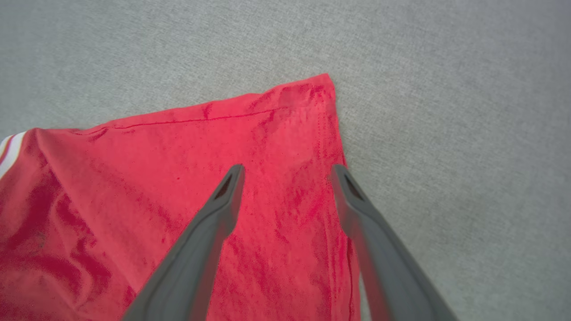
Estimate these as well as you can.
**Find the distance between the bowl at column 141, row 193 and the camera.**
can't see any bowl

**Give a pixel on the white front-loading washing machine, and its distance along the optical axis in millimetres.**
no white front-loading washing machine in this image

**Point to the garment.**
column 178, row 201

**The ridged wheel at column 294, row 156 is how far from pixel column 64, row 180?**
not visible

